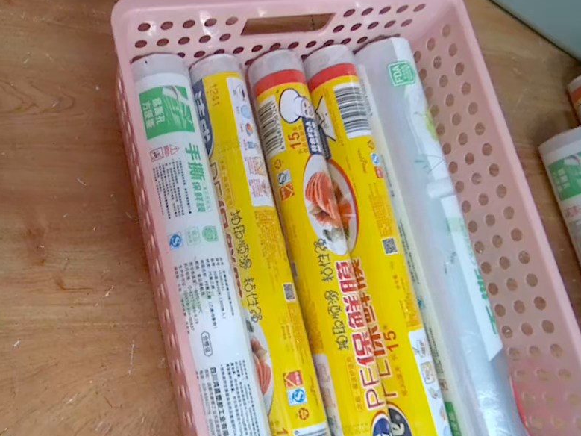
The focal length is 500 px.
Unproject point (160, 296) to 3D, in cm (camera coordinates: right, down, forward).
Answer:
(-8.4, 4.7, 31.0)

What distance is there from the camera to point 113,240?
0.329 m

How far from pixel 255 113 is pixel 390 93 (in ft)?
0.335

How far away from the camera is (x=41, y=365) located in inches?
11.26

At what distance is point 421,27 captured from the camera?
1.405ft

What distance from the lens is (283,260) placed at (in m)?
0.335

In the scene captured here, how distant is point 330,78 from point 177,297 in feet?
0.704

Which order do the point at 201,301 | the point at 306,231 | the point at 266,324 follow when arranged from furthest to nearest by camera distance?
the point at 306,231 → the point at 266,324 → the point at 201,301

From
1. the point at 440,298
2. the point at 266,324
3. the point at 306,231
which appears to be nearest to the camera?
the point at 266,324

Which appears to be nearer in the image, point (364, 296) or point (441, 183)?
point (364, 296)

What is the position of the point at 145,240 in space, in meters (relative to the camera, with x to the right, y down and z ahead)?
(-0.099, 0.014, 0.328)

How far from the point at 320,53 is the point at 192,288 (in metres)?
0.204

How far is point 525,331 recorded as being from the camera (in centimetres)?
39.2

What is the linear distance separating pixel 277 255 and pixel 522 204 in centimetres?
16.9

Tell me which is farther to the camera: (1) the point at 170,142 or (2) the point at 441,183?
(2) the point at 441,183

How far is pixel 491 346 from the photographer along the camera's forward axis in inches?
14.75

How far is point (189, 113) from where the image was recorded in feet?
1.069

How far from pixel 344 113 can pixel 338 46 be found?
0.170 feet

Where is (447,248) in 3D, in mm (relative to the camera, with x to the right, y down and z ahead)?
(103, 21, 386)

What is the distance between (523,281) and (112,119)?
12.03 inches

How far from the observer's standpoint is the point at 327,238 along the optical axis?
354 mm

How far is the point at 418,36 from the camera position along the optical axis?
0.436m

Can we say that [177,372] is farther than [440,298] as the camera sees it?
No
